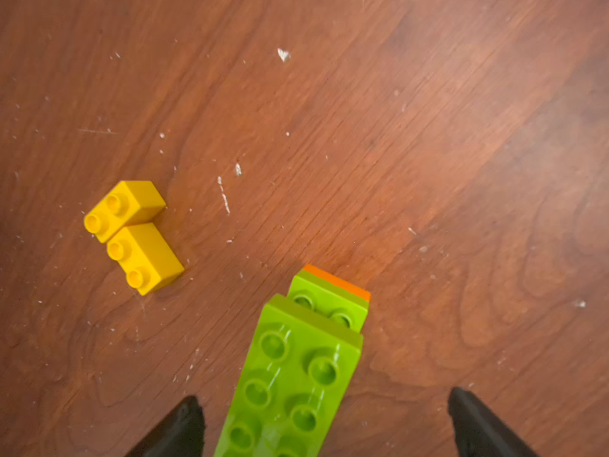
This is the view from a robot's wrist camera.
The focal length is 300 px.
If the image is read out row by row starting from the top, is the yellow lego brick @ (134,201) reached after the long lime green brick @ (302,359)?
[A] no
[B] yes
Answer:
A
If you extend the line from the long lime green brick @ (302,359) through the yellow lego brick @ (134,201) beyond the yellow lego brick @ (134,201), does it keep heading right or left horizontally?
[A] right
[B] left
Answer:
B
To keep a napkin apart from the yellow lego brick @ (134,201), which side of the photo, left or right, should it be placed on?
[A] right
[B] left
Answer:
A
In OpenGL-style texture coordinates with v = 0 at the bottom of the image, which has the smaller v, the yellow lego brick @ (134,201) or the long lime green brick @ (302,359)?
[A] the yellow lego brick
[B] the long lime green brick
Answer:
B
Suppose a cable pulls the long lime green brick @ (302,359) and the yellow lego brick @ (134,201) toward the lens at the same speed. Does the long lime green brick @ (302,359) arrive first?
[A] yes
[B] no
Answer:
A
